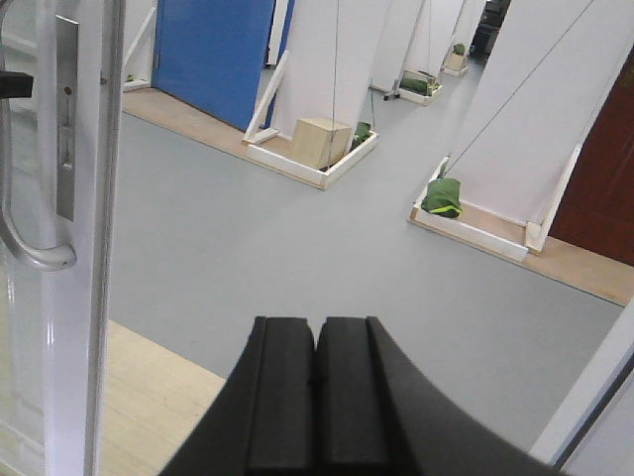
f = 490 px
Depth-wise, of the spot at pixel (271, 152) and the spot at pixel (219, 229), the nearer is the spot at pixel (219, 229).
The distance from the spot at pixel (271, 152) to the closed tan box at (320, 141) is 0.43 meters.
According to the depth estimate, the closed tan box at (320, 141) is 2.84 meters from the camera.
